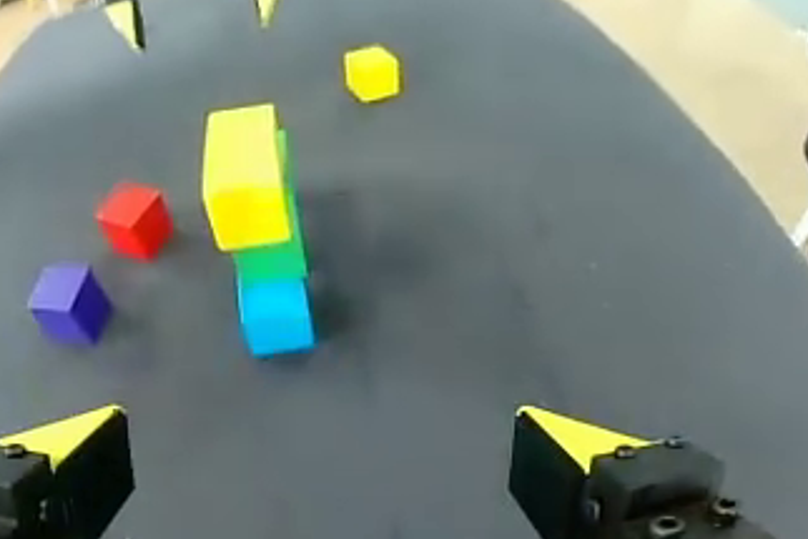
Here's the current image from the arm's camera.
The purple cube near column 69, row 304 has a depth from the camera of 24 cm.
The camera sees the yellow cube near column 242, row 171 at a depth of 20 cm.
The real width of the yellow cube near column 242, row 171 is roughly 3 cm.
From the viewpoint of this photo, the blue cube near column 277, row 317 is 23 cm away.
To fit around the blue cube near column 277, row 317, the fingers should spread 3 cm.
